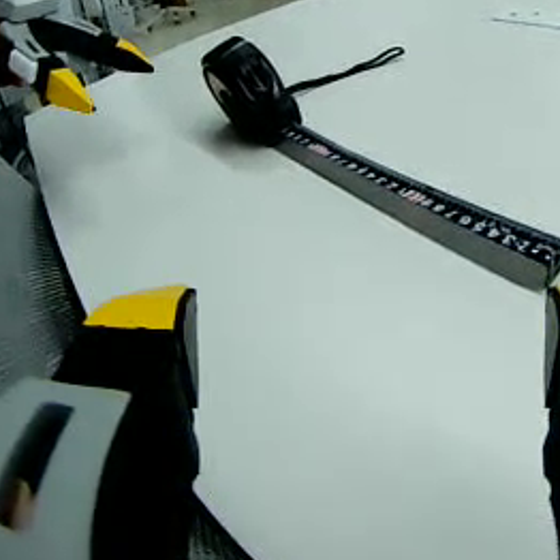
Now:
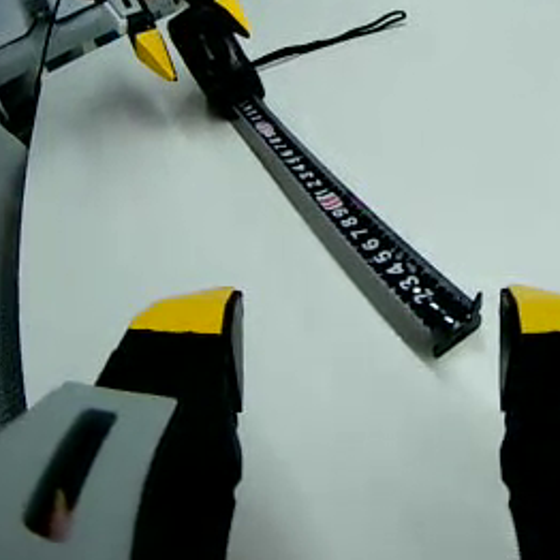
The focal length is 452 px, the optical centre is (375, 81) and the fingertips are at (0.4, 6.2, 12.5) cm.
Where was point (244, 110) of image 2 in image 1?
[289, 135]
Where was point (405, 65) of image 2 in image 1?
[409, 95]
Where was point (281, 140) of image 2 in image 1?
[340, 157]
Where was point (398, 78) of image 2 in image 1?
[407, 106]
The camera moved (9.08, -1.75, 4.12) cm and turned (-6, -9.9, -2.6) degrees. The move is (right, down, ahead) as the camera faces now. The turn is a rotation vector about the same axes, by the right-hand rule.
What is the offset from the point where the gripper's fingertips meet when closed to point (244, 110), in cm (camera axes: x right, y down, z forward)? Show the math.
In image 1: (289, 135)
Lens distortion: small
Corrected for the turn = (289, 135) rotated by (6, 9.9, 2.6) degrees = (367, 85)
Disparity in x = 367 − 244 = 123 px
Pixels from centre = 367 − 375 = -8 px
Depth = (focal length × move right − pixels from centre × move ahead) / disparity = (452 × 9.08 − (-8) × 4.12) / 123 = (4104.16 − (-32.96)) / 123 = 4137.12 / 123 = 33.6 cm
Right of the camera ≈ -10.0 cm
Down from the camera ≈ 2.2 cm
From the fingertips = (right, down, depth) − fingertips = (-10.0, 2.2, 33.6) − (0.4, 6.2, 12.5) = (-10.4, -4.0, 21.1) cm
Between the fingers? no
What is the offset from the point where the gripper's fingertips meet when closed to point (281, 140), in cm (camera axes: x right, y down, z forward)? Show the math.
In image 1: (340, 157)
Lens distortion: small
Corrected for the turn = (340, 157) rotated by (6, 9.9, 2.6) degrees = (416, 109)
Disparity in x = 416 − 281 = 135 px
Pixels from centre = 416 − 375 = 41 px
Depth = (focal length × move right − pixels from centre × move ahead) / disparity = (452 × 9.08 − 41 × 4.12) / 135 = (4104.16 − 168.92) / 135 = 3935.24 / 135 = 29.1 cm
Right of the camera ≈ -6.2 cm
Down from the camera ≈ 3.9 cm
From the fingertips = (right, down, depth) − fingertips = (-6.2, 3.9, 29.1) − (0.4, 6.2, 12.5) = (-6.6, -2.3, 16.6) cm
Between the fingers? no
